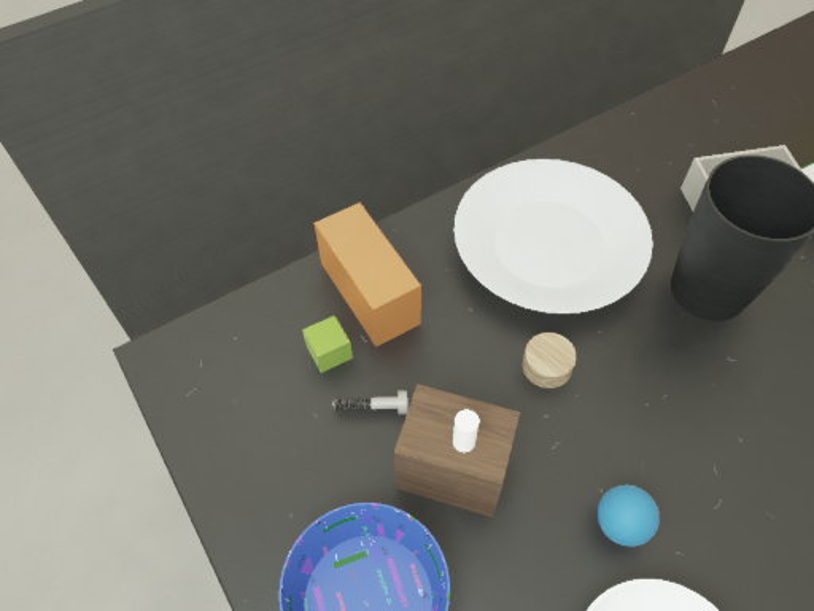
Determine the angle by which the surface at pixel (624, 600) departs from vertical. 35 degrees
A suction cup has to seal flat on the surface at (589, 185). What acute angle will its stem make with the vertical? 29 degrees
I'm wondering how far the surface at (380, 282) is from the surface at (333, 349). 3 inches
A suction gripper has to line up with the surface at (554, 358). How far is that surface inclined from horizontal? 0 degrees
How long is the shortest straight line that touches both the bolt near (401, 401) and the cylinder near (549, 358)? 4 inches
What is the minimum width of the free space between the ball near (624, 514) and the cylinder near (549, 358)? 4 inches
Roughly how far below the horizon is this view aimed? 57 degrees
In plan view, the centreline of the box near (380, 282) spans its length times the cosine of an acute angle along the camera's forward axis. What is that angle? 30 degrees
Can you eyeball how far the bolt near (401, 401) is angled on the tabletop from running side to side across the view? 2 degrees
